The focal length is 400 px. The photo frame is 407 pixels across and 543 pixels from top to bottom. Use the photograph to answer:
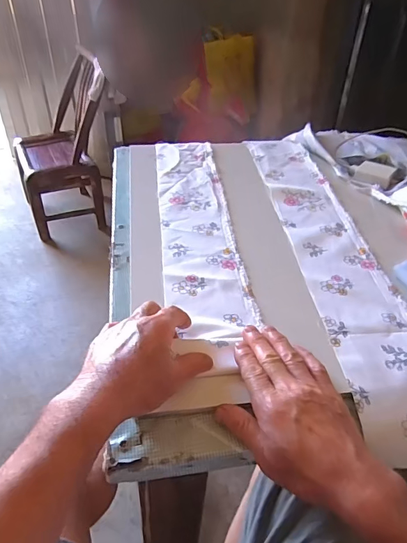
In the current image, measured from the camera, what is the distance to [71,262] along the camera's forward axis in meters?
1.54

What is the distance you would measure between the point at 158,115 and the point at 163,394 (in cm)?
196.4

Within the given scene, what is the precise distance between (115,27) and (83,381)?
192.0cm

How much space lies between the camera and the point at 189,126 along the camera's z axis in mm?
2121

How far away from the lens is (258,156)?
79.6 cm

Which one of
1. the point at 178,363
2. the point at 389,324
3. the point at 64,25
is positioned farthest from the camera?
the point at 64,25

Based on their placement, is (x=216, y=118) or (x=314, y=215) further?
(x=216, y=118)

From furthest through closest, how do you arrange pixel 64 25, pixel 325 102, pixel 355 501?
1. pixel 325 102
2. pixel 64 25
3. pixel 355 501

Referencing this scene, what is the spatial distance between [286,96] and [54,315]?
1474 millimetres

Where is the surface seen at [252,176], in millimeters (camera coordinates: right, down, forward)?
(90, -174, 739)

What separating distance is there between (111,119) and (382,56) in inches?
52.82

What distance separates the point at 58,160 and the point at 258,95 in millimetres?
1146

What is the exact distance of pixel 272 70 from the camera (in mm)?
1987

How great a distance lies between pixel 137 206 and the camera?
0.64m

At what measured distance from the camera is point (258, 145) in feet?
2.74

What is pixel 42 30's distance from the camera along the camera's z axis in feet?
5.57

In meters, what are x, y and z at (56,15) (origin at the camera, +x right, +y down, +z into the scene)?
(-0.598, -1.040, 1.643)

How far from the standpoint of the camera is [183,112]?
82.22 inches

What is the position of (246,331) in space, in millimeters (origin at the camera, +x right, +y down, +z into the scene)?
(45, 63, 427)

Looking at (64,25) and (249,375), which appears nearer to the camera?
(249,375)

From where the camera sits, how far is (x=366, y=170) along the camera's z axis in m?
0.73

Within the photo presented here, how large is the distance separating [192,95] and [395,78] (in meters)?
0.99

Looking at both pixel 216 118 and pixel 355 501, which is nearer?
pixel 355 501
